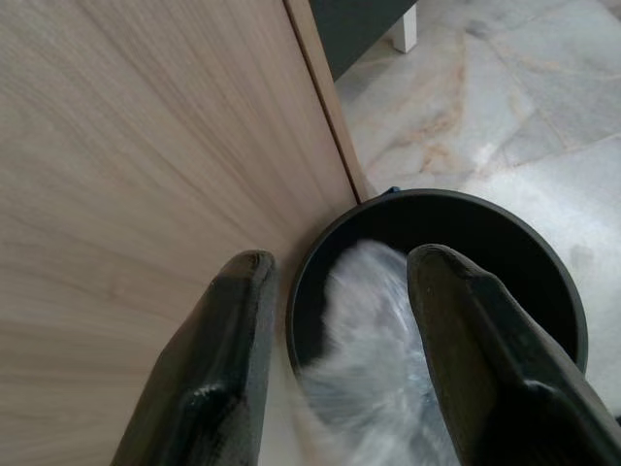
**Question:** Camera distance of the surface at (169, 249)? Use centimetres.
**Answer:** 33.4

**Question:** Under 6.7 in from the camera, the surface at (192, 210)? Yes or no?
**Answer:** no

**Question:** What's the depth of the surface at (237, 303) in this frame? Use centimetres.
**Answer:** 7.0

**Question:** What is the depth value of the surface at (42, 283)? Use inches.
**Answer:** 10.6

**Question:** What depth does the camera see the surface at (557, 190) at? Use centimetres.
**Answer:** 67.0

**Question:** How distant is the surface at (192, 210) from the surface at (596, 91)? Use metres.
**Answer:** 0.777

